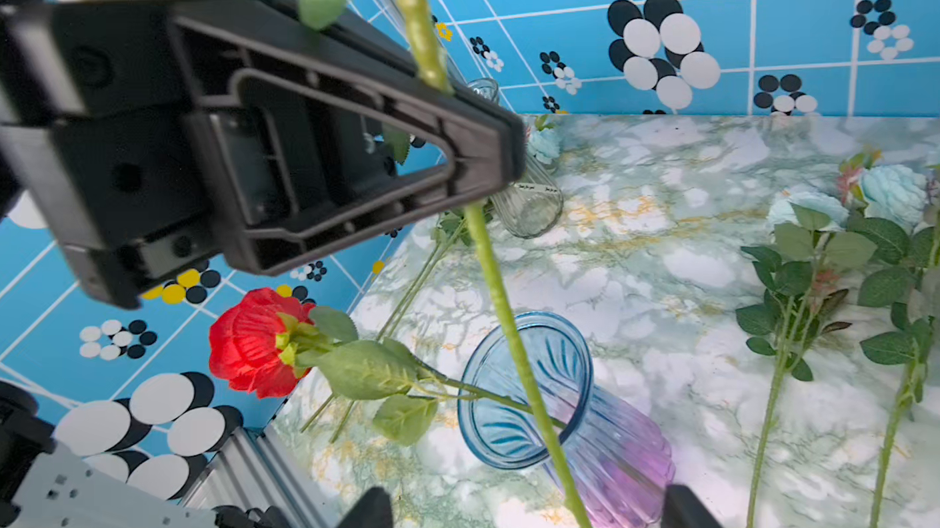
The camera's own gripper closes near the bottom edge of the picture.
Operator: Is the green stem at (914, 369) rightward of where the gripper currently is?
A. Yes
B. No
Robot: A. Yes
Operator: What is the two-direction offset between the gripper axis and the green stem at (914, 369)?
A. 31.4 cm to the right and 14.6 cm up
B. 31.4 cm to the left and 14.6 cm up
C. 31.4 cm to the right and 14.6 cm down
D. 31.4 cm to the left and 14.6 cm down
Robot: C. 31.4 cm to the right and 14.6 cm down
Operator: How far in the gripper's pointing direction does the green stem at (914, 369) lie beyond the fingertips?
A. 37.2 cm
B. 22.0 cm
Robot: B. 22.0 cm
